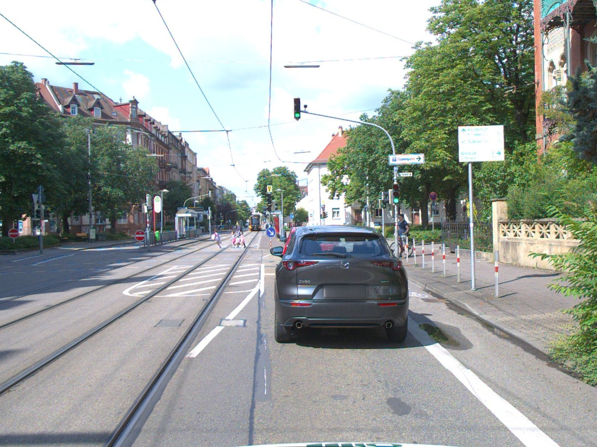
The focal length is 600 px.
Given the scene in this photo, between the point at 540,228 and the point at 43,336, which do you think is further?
the point at 540,228

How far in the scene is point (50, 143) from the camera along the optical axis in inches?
1868

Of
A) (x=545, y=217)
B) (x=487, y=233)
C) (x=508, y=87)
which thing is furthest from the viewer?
(x=508, y=87)

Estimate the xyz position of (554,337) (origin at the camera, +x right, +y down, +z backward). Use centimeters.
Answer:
(356, 152, -826)

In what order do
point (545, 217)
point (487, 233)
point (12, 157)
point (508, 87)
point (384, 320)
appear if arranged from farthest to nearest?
point (12, 157)
point (508, 87)
point (487, 233)
point (545, 217)
point (384, 320)

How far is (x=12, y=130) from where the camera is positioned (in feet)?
145

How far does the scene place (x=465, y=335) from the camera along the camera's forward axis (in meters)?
8.61

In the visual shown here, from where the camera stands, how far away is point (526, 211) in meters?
17.8

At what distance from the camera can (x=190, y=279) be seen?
675 inches

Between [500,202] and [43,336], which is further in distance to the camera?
[500,202]

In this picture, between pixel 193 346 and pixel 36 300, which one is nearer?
pixel 193 346

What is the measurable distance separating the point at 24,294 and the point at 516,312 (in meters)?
11.3

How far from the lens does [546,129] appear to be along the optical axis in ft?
81.4

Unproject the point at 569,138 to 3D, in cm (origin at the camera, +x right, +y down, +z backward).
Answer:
(587, -177, -1282)

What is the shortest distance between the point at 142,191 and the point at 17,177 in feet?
95.8

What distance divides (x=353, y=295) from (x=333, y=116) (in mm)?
21996

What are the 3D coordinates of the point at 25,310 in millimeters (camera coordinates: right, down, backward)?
(-5142, 1578, -11608)

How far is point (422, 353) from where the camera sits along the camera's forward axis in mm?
7402

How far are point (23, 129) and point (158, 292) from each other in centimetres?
3693

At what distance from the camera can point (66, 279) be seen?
18903mm

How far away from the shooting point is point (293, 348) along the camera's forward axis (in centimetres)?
739

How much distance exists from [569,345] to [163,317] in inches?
251

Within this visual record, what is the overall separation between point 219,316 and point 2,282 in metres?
12.0
